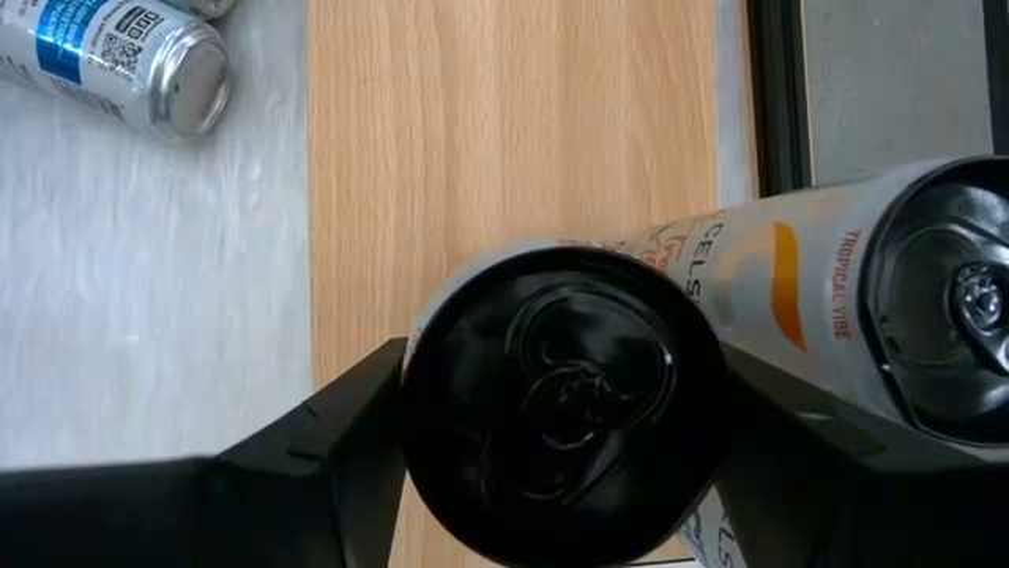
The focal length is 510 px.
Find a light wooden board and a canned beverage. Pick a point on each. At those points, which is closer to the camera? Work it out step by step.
Light wooden board: pixel (513, 115), depth: about 24.0 cm
Canned beverage: pixel (565, 433), depth: about 8.3 cm
Comparison: 8.3 < 24.0
Closer: canned beverage
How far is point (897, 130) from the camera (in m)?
0.321
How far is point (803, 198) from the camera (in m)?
0.118
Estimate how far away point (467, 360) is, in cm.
8.3
